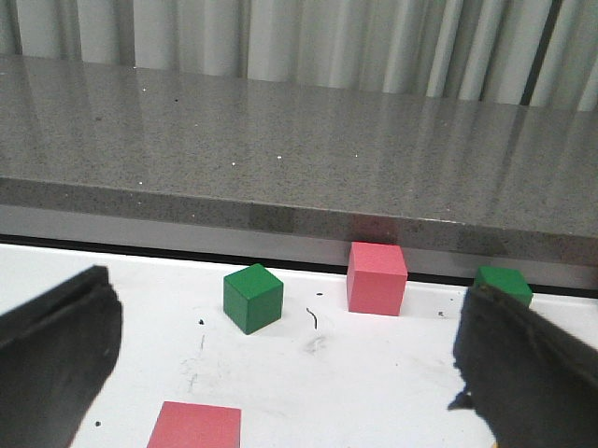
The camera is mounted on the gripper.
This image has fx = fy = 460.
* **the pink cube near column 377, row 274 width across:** 65 millimetres
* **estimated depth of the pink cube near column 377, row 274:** 509 millimetres
